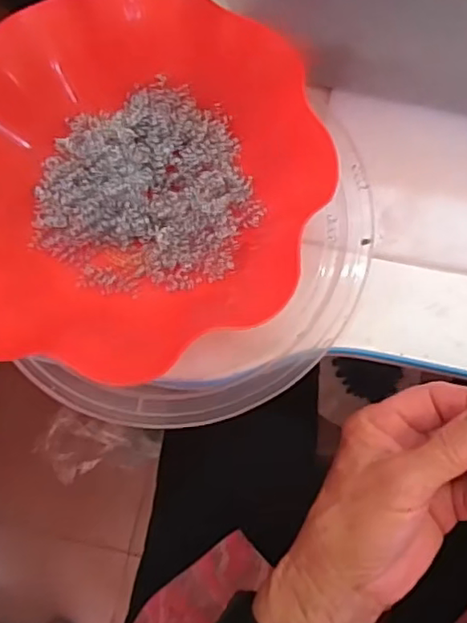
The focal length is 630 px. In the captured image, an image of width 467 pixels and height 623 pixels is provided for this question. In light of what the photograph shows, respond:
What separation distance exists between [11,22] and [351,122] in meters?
0.21

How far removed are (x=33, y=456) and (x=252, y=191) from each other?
0.73 meters

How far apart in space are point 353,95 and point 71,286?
0.22 meters

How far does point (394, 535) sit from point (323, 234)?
0.586ft

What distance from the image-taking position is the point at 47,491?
3.304 ft

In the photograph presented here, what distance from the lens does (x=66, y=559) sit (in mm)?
1042

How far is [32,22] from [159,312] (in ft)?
0.61

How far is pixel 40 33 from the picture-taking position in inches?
14.67

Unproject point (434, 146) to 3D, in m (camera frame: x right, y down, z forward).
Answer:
(0.130, -0.107, 0.390)

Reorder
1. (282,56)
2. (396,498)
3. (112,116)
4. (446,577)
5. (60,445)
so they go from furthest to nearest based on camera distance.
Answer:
(60,445)
(446,577)
(112,116)
(282,56)
(396,498)

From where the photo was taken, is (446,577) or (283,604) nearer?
(283,604)

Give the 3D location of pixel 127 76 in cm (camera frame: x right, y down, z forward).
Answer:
(-6.5, -14.9, 39.6)

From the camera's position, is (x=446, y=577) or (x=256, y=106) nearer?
(x=256, y=106)

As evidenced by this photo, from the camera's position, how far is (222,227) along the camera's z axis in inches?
14.97

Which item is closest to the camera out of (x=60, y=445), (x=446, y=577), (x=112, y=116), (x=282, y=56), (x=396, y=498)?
(x=396, y=498)

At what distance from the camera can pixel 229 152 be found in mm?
387

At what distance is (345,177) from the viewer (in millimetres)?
376

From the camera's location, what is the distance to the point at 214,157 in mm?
385

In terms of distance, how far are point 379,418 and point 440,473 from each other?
1.74 inches

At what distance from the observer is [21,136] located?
395 mm

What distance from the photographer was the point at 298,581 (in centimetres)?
31.6

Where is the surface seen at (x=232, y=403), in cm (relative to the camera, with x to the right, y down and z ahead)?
(0.1, 5.2, 36.5)

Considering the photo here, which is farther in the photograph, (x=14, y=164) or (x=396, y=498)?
(x=14, y=164)
